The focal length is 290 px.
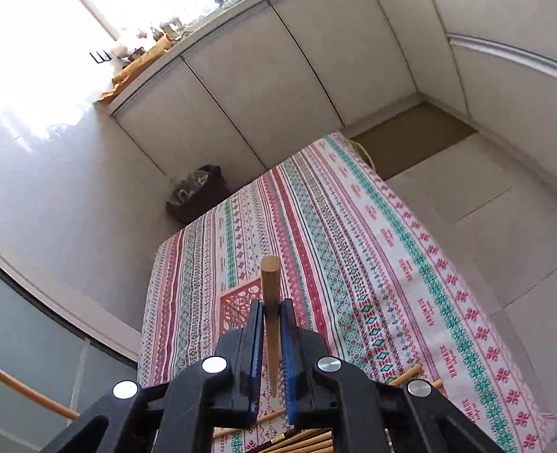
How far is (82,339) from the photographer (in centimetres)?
44.0

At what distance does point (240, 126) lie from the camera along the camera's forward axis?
1.147 m

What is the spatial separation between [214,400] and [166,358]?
510 millimetres

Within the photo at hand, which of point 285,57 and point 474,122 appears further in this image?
point 285,57

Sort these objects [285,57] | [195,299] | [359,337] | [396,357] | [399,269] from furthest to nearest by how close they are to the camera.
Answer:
[285,57], [195,299], [399,269], [359,337], [396,357]

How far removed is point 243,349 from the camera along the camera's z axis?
0.085 m

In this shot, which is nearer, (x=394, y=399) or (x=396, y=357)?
(x=394, y=399)

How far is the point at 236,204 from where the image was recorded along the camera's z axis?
717 millimetres

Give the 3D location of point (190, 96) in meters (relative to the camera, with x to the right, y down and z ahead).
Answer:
(-0.350, -0.526, 1.041)

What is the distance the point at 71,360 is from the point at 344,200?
0.604 meters

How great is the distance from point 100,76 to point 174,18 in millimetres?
575

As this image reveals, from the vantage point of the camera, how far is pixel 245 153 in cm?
122.5

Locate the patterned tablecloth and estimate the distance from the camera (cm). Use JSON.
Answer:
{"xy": [370, 257], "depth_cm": 40.6}

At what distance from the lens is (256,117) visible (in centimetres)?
113.1

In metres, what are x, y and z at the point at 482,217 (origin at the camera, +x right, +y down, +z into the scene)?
(0.567, -0.030, 0.650)

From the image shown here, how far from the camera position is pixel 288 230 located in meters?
0.553

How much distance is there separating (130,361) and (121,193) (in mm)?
626

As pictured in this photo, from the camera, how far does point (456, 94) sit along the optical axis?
80.0 centimetres
